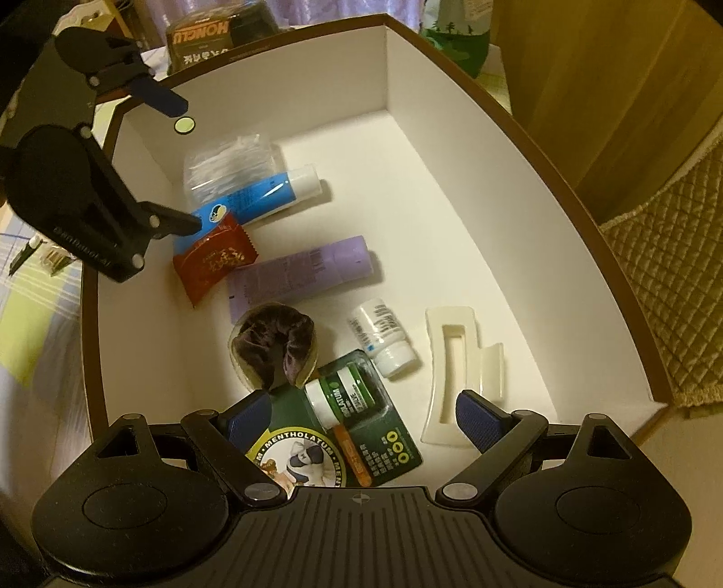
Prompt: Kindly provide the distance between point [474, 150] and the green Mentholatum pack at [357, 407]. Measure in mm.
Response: 183

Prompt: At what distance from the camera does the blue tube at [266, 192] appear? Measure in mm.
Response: 255

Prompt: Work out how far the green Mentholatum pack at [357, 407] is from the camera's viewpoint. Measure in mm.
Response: 196

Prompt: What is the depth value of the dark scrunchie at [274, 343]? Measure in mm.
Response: 206

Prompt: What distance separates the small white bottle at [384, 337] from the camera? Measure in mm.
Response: 209

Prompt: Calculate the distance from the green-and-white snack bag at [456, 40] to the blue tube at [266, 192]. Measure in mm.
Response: 263

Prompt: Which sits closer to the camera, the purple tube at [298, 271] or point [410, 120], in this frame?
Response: purple tube at [298, 271]

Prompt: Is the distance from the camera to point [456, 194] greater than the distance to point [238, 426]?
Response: yes

